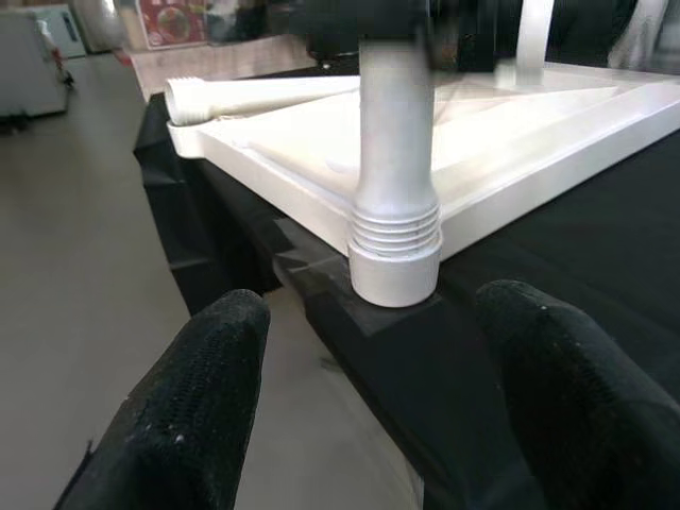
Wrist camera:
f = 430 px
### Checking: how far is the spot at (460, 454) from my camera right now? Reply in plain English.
0.178 m.

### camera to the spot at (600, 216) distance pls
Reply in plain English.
About 0.319 m.

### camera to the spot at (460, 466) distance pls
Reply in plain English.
Roughly 0.173 m.

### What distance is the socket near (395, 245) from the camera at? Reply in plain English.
Close to 0.224 m.

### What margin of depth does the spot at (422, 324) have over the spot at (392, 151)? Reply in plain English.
About 0.041 m.

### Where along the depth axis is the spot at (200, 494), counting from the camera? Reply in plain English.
The depth is 0.060 m.

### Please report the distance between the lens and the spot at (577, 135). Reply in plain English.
Close to 0.362 m.

